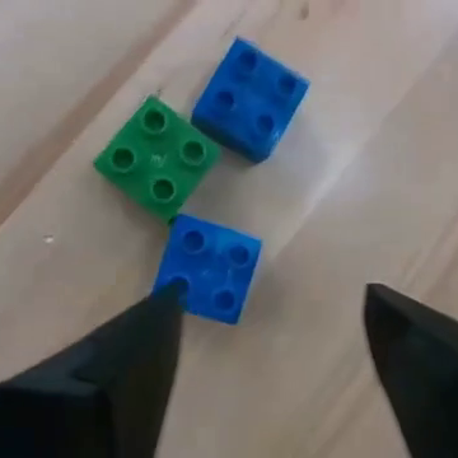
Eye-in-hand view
Which way, left or right in the camera view, would the studded green block near column 159, row 154 need to slide to close the horizontal gap with the blue block near column 253, row 94? right
Trimming one side off the image so that the studded green block near column 159, row 154 stays in, which side goes, the left or right? right
